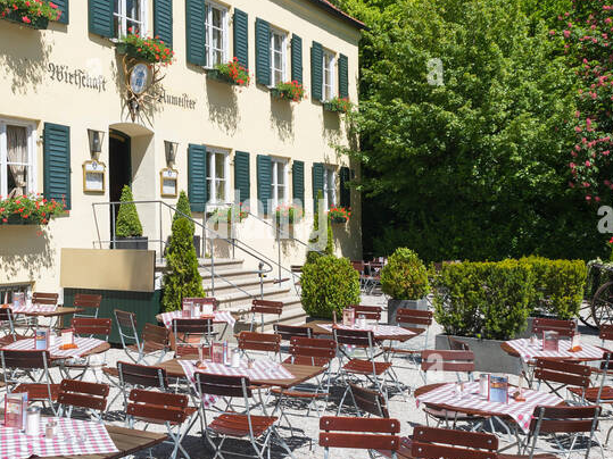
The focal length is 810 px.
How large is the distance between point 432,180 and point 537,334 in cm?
1050

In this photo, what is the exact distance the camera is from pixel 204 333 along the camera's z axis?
35.4 feet

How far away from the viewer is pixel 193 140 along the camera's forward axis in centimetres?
1725

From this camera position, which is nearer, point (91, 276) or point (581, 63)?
point (91, 276)

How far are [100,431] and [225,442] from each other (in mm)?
2977

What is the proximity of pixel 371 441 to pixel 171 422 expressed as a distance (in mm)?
1383

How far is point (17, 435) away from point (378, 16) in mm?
23354

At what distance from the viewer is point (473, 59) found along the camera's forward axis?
20379 mm

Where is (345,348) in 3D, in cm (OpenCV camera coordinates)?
(53, 167, 1133)

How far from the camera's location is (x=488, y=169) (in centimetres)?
1998

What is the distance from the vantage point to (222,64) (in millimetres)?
18076

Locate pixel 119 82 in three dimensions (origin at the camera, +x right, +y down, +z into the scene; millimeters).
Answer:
(-3484, -2724, 15124)

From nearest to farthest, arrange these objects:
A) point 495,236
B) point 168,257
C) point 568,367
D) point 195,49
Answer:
1. point 568,367
2. point 168,257
3. point 195,49
4. point 495,236

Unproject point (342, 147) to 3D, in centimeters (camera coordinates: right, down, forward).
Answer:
(103, -237, 2387)

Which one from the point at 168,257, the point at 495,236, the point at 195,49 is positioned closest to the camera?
the point at 168,257

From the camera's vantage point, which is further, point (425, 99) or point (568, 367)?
point (425, 99)

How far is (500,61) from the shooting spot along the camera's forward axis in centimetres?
1999

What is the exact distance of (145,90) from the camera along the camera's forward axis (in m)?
15.6

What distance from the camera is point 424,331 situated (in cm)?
1003

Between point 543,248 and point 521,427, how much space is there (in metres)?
15.2

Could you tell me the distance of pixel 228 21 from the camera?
18.9 m

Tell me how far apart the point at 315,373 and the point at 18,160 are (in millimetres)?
8089

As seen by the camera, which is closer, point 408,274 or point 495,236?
point 408,274
